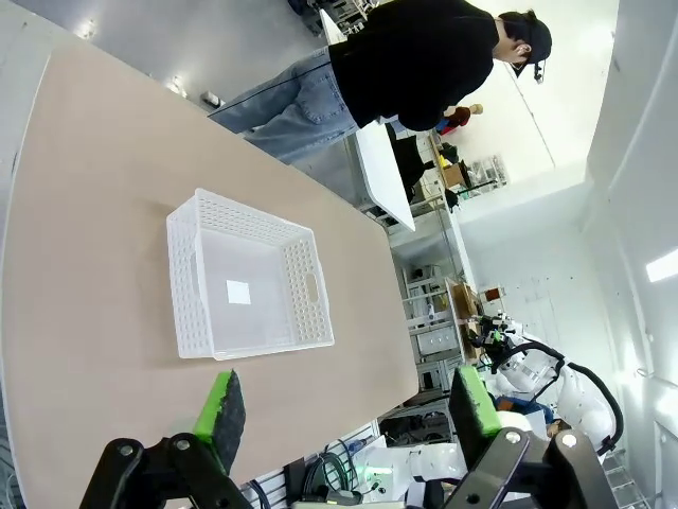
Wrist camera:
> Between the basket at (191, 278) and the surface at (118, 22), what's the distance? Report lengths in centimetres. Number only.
184.8
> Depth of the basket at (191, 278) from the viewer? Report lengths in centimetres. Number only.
43.8
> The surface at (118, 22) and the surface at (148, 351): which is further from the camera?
surface at (118, 22)
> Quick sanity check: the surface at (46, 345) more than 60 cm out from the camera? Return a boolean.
false
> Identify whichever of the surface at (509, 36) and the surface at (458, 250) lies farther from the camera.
surface at (458, 250)
